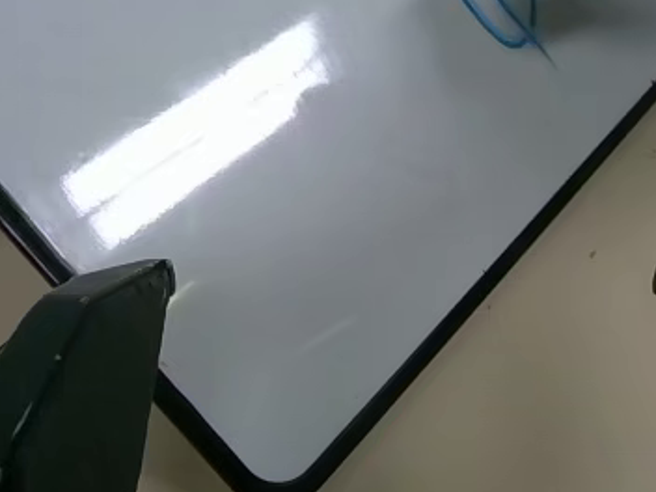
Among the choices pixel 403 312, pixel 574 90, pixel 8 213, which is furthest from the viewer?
pixel 574 90

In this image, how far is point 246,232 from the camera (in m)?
0.161

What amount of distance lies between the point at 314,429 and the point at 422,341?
0.033m

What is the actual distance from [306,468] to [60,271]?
6.3cm

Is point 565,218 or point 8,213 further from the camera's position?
point 565,218

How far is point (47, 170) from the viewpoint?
0.484 ft

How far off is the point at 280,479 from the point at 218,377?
0.024 meters

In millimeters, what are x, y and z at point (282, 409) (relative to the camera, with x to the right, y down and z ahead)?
(-9, 34, 155)

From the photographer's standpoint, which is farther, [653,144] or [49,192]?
[653,144]

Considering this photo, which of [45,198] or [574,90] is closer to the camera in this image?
[45,198]

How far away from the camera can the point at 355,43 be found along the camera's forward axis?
18.3 cm

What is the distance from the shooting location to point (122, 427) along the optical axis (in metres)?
0.086

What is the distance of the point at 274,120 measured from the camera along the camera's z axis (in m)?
0.169

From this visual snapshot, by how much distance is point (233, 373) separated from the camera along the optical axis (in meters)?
0.153

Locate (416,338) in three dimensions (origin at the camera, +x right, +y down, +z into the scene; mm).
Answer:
(20, 21, 170)

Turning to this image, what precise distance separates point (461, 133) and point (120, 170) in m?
0.086

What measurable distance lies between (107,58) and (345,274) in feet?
0.228

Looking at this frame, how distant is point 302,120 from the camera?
17.2cm

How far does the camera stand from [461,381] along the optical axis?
171 mm

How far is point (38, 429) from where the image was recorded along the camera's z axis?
64 millimetres

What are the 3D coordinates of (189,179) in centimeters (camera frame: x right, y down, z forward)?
(-2.9, -1.4, 15.8)

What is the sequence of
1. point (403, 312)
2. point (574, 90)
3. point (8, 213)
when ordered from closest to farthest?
1. point (8, 213)
2. point (403, 312)
3. point (574, 90)
